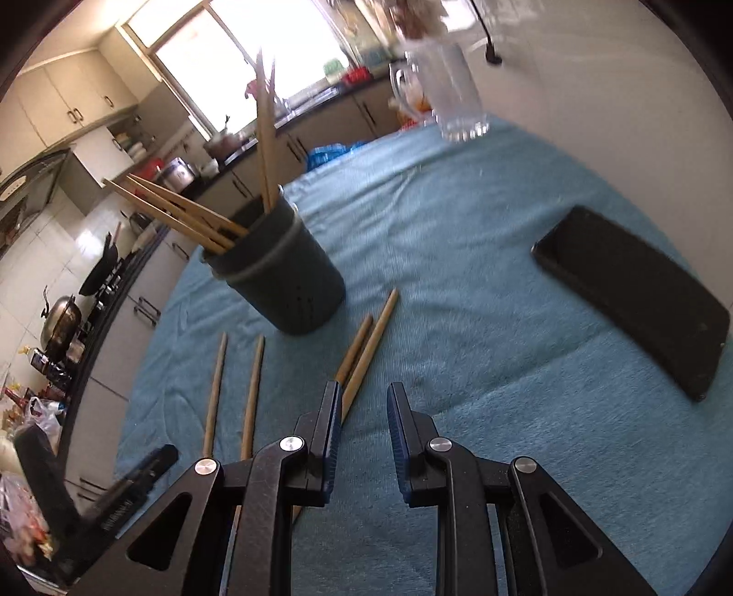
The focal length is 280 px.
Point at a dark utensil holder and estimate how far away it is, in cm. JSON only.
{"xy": [278, 267], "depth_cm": 18.5}
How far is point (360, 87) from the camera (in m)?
0.996
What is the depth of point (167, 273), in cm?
111.0
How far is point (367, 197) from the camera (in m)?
0.330
